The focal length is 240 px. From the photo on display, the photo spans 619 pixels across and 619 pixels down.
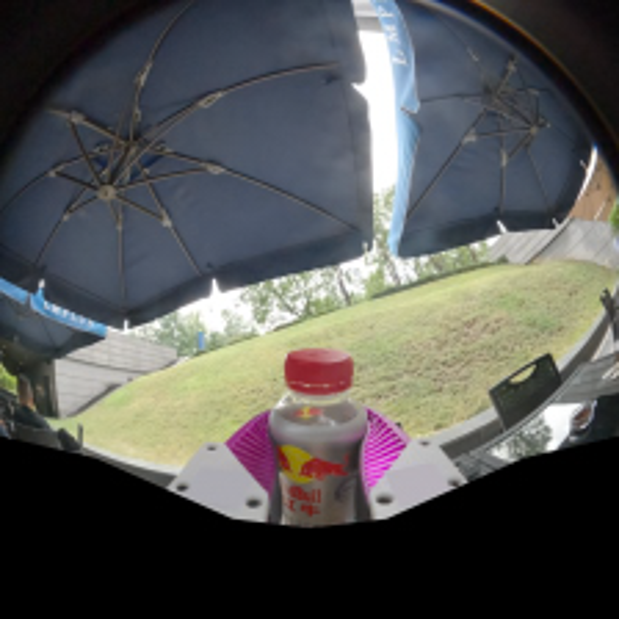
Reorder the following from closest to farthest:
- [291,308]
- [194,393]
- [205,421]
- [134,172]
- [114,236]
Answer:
[134,172], [114,236], [205,421], [194,393], [291,308]

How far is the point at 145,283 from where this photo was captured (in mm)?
1826

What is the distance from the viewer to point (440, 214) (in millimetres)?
1625

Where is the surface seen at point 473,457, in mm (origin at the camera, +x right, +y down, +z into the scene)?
(451, 408, 441)

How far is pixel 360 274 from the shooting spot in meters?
5.15

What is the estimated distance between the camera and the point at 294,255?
1.77 metres

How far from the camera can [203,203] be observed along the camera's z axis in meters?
1.38

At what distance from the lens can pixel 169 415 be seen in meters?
3.45

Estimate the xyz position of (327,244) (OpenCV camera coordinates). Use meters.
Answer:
(0.130, -0.479, 1.752)

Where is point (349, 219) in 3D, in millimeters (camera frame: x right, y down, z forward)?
(281, -633, 1619)

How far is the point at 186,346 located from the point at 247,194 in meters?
5.11

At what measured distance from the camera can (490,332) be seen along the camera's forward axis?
303.3 centimetres

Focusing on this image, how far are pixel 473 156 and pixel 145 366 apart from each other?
7.35m

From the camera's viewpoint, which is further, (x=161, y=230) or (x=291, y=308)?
(x=291, y=308)

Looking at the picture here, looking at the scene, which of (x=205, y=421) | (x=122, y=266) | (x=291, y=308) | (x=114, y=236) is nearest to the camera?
(x=114, y=236)

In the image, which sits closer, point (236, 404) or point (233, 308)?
point (236, 404)

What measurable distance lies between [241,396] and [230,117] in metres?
3.73

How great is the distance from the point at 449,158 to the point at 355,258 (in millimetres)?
1050

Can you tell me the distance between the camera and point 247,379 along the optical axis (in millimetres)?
4086

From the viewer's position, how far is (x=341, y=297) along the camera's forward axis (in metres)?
5.23

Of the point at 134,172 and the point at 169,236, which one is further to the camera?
the point at 169,236

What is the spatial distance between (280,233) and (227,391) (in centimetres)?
319.9

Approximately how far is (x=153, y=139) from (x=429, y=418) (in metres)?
3.16
